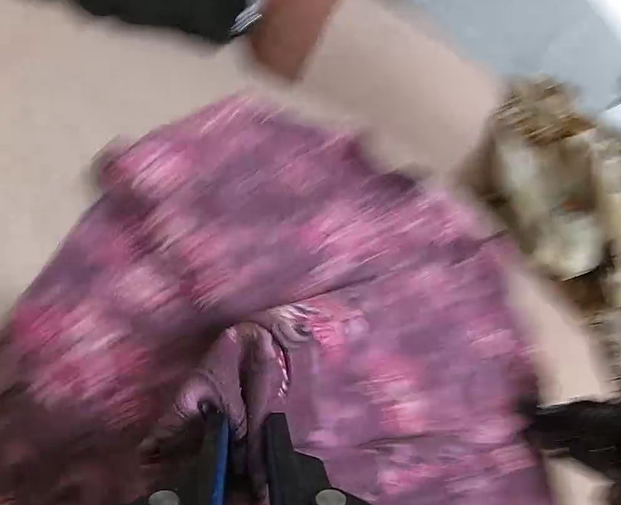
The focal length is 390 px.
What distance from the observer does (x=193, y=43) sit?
47.1cm

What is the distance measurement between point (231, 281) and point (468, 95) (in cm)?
57.7

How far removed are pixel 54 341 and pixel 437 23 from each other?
0.771 meters

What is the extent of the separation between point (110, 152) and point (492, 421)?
1.168 ft

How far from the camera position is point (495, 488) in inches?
8.65

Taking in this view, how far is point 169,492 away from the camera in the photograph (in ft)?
0.218

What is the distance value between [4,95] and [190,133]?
0.184 m

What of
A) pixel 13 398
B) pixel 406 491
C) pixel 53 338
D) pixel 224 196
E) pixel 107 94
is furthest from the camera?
pixel 107 94

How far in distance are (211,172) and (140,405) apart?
0.186 m

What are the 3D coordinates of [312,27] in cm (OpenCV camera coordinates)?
(1.8, -35.4, 52.7)

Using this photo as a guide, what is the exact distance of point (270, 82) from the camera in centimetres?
55.9

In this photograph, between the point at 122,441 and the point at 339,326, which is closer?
the point at 122,441

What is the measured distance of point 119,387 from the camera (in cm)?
14.9

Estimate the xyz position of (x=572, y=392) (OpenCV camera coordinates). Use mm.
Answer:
(384, 171, 426)

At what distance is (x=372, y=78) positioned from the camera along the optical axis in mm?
562

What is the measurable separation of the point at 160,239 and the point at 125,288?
0.125ft

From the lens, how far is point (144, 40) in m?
0.431

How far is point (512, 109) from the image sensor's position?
58.9cm

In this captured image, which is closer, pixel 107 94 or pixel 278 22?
pixel 107 94

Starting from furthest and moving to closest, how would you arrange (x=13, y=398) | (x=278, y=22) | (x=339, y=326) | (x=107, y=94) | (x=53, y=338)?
(x=278, y=22), (x=107, y=94), (x=339, y=326), (x=53, y=338), (x=13, y=398)

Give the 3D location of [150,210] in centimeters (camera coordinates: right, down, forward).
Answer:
(-9.4, -2.8, 21.5)

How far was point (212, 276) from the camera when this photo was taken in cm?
21.2

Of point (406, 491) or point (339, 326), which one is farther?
point (339, 326)
